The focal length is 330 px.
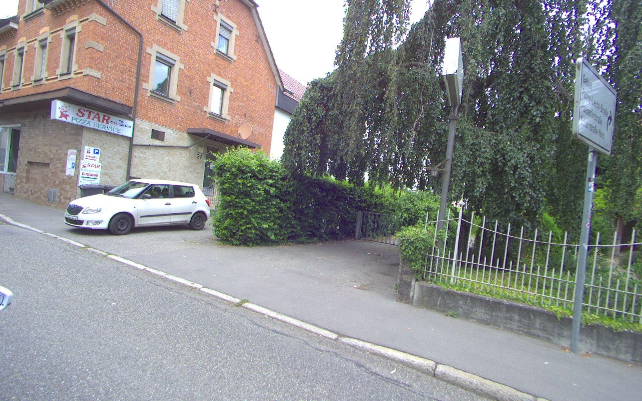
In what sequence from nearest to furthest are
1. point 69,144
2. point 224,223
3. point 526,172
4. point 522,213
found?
1. point 526,172
2. point 522,213
3. point 224,223
4. point 69,144

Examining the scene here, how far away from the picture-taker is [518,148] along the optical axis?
25.0 feet

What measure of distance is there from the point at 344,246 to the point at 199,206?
16.5 feet

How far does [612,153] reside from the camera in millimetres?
4133

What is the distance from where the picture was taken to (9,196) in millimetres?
14781

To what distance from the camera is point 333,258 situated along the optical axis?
876cm

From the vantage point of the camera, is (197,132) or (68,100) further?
(197,132)

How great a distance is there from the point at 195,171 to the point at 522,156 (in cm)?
1341

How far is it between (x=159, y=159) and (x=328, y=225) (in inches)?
308

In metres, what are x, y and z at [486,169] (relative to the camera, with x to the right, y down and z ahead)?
(3.80, -0.90, 7.66)

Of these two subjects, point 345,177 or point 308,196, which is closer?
point 308,196

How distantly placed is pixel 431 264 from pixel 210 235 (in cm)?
691

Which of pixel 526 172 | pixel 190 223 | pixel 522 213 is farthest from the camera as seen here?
pixel 190 223

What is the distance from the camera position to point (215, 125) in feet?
54.0

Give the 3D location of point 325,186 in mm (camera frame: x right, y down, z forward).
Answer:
(102, -818, 12217)

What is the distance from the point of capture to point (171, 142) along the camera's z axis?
47.6ft

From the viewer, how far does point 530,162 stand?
734 centimetres

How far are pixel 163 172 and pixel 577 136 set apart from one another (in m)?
14.5

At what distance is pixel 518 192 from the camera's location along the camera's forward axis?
7211 millimetres

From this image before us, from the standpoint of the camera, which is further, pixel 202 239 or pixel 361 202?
pixel 361 202

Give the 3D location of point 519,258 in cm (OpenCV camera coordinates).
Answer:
(465, 112, 779)

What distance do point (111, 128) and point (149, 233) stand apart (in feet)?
17.7

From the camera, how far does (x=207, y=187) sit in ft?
54.8
